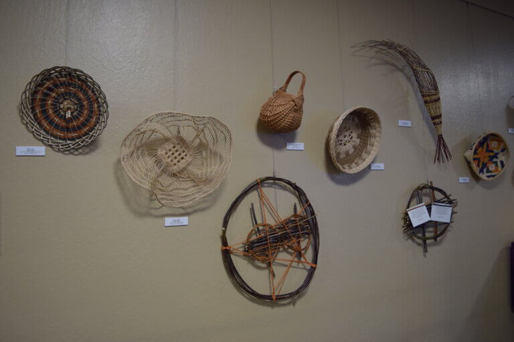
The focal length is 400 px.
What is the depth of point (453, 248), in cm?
233.2
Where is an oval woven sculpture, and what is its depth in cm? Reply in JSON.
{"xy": [177, 156], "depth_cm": 166.6}
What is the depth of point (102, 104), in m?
1.57
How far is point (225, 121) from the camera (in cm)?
178.4
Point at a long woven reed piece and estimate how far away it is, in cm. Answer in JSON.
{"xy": [422, 85], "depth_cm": 219.5}
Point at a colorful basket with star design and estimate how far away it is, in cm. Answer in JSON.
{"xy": [488, 155], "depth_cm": 246.6}
